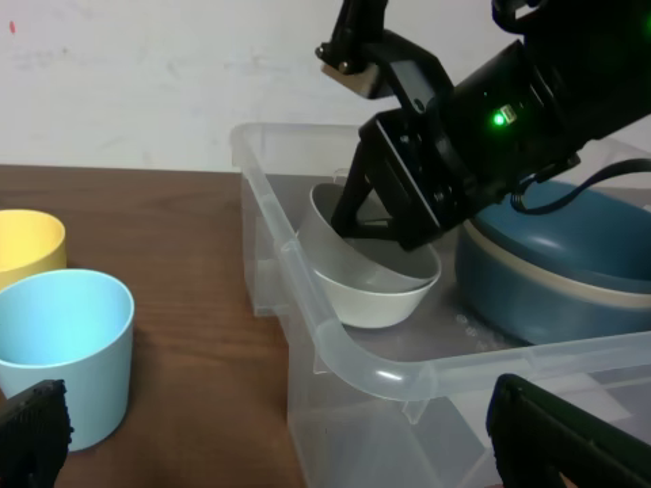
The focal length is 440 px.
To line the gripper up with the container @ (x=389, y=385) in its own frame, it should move 4.1 centimeters right and 3.6 centimeters down.
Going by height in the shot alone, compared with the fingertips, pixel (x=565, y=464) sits lower.
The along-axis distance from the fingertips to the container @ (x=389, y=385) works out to 4.3 centimeters.
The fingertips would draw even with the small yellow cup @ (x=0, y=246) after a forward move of 21.0 centimeters.
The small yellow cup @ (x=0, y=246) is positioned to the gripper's left.
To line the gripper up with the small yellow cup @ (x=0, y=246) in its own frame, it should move 19.3 centimeters left and 6.6 centimeters down.
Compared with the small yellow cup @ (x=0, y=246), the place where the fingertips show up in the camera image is lower.
